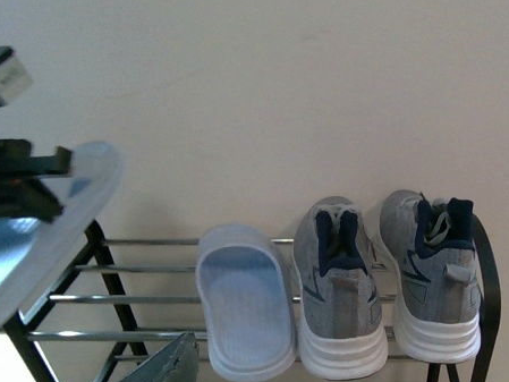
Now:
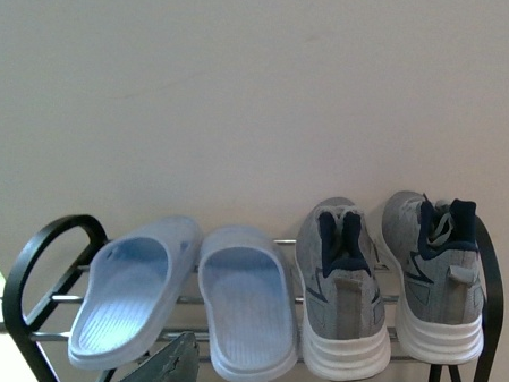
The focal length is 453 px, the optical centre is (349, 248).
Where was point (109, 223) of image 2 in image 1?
[107, 223]
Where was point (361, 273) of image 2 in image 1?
[357, 272]
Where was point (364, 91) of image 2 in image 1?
[361, 90]
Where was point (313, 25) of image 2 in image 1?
[310, 24]
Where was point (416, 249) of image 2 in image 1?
[413, 248]
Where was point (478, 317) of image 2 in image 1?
[476, 316]
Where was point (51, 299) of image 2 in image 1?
[49, 299]
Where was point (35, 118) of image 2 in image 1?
[32, 117]
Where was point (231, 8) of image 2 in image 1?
[228, 7]
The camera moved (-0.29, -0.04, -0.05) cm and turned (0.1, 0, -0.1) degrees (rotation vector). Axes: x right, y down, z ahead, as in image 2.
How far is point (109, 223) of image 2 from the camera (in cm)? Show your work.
In image 1: (107, 223)
Lens distortion: small
Corrected for the turn = (107, 223) rotated by (-0.1, 0, 0.1) degrees = (107, 223)
Disparity in x = 107 - 109 = -2 px, too small to triangulate
Depth by eye ≈ 63.4 cm
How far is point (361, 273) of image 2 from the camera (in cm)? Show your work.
In image 1: (357, 272)
Lens distortion: small
Corrected for the turn = (357, 272) rotated by (-0.1, 0, 0.1) degrees = (357, 273)
Disparity in x = 357 - 361 = -4 px, too small to triangulate
Depth by eye ≈ 40.5 cm
